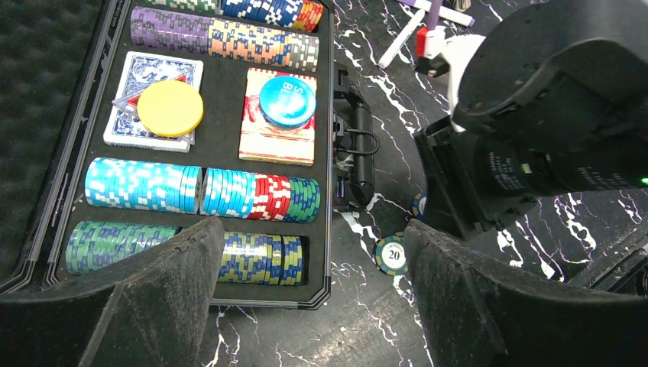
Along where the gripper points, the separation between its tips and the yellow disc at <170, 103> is 14 centimeters.
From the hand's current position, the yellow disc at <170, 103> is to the left.
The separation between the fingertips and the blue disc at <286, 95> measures 17 centimeters.
